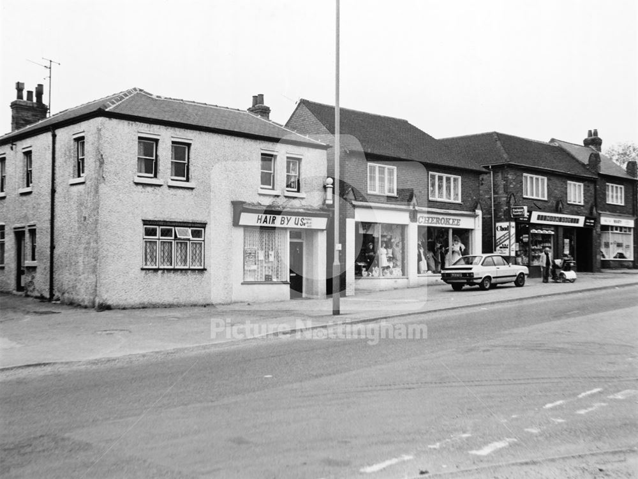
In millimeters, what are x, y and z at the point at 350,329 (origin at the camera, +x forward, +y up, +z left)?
(15500, -2195, -770)

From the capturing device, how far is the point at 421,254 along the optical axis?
30.5m

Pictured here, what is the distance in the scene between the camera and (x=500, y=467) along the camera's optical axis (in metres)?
5.31

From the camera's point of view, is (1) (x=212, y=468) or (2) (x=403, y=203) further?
(2) (x=403, y=203)

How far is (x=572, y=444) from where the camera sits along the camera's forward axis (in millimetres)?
5996

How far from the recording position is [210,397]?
26.5 ft

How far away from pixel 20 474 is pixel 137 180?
16063mm

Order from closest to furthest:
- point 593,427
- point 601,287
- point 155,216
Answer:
point 593,427, point 155,216, point 601,287

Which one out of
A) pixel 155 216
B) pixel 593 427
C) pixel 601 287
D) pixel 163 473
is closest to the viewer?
pixel 163 473

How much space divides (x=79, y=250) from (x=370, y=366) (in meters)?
13.4

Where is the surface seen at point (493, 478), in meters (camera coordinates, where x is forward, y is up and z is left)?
(5.06, -1.91, -1.39)

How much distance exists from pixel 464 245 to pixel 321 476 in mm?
28856

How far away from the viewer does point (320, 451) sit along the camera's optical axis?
5.73 m

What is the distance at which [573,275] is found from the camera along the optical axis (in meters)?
30.6

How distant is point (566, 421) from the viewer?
6.80 metres

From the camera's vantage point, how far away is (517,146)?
39.4 m

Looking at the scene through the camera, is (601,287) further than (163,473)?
Yes

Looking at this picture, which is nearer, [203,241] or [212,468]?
[212,468]

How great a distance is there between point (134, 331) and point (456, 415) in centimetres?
1007

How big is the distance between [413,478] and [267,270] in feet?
61.9

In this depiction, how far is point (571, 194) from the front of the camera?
4003 cm

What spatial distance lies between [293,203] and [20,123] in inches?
476

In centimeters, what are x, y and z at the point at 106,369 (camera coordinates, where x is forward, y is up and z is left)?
(1070, -219, 357)
